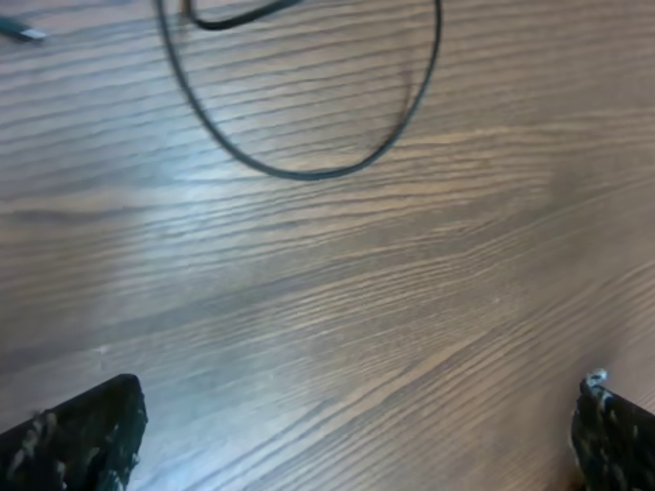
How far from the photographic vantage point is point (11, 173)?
0.742 ft

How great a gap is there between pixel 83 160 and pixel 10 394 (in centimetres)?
12.3

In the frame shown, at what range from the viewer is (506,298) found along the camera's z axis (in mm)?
367

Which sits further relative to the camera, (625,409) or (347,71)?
(347,71)

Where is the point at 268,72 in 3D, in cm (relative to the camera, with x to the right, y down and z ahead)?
(-3.5, -10.4, 27.2)

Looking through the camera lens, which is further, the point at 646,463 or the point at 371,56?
the point at 371,56

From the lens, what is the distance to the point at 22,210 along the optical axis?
22.9 cm

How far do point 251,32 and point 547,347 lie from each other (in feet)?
1.17

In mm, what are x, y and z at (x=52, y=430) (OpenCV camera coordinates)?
(-43, 29, 72)

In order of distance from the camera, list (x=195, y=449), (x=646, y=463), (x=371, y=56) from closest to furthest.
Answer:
(x=646, y=463)
(x=195, y=449)
(x=371, y=56)

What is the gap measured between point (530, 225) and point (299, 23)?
246 mm

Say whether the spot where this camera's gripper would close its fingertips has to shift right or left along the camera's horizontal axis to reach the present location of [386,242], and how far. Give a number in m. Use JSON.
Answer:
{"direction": "right", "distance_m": 0.036}

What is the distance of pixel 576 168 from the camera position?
390 mm

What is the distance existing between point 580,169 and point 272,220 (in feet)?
0.97

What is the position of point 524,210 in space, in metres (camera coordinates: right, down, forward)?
(0.169, -0.030, 0.367)

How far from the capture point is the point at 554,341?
15.60 inches

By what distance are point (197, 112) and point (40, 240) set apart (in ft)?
0.34

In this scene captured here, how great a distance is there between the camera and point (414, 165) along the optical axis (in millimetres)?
319

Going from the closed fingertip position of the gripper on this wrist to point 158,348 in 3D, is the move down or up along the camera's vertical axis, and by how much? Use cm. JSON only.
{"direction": "down", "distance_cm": 2.5}

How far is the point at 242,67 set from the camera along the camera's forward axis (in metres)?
0.27

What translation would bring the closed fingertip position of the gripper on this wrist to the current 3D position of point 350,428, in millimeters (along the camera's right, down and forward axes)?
(9, 97, 220)

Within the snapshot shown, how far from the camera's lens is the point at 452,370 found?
34.9 centimetres

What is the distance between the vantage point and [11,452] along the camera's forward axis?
2.58 inches

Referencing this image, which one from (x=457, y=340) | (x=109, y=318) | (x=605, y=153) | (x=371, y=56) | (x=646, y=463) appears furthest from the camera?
(x=605, y=153)

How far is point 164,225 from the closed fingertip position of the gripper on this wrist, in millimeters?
193
